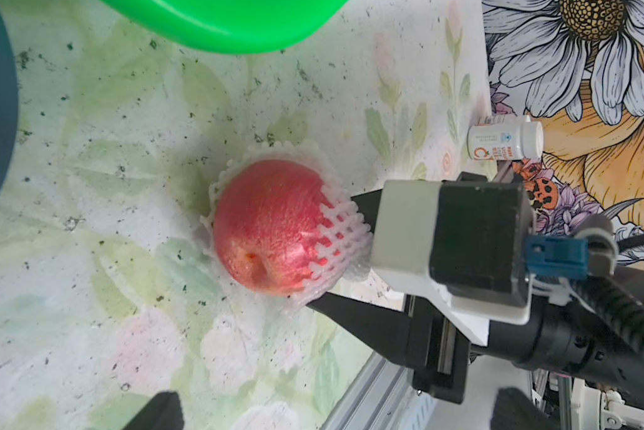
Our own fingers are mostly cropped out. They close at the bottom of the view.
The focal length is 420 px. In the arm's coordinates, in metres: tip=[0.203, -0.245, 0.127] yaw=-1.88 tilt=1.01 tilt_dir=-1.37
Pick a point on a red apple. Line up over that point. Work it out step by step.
Red apple: at (270, 217)
Where the gripper would land: (91, 306)
Offset right in the picture ~ 0.050 m
Offset up in the picture ~ 0.032 m
Picture right, in the arm's axes = (cos(yaw), sin(yaw)) = (cos(-1.88), sin(-1.88)) = (-0.304, -0.953)
Picture up, in the arm's axes = (-sin(yaw), cos(yaw)) = (0.953, -0.304)
Move = offset right * picture right + offset up * picture up = 0.050 * (-0.304, -0.953) + 0.032 * (0.953, -0.304) = (0.015, -0.057) m
Target = tip + move = (0.203, -0.245) + (0.015, -0.057) = (0.218, -0.302) m
Distance to move = sqrt(0.015**2 + (-0.057)**2) = 0.059 m
Already lined up (within 0.02 m)? 0.059 >= 0.02, so no
